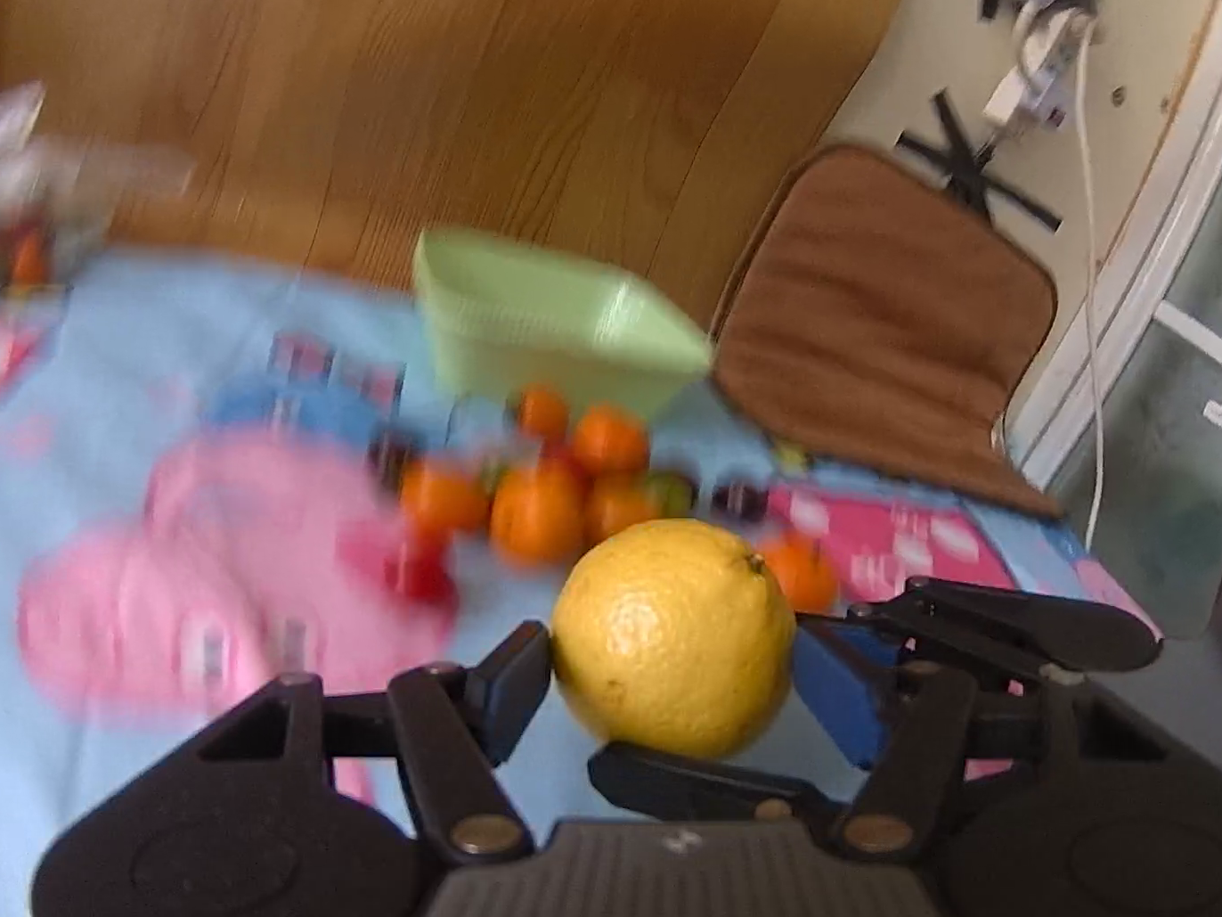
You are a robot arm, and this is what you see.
1. Measure the width of the yellow fruit from the image. In mm, please. No need to be exact.
around 54mm
2. Give me the range from the camera to the yellow fruit. In mm, please. No need to be exact.
around 134mm
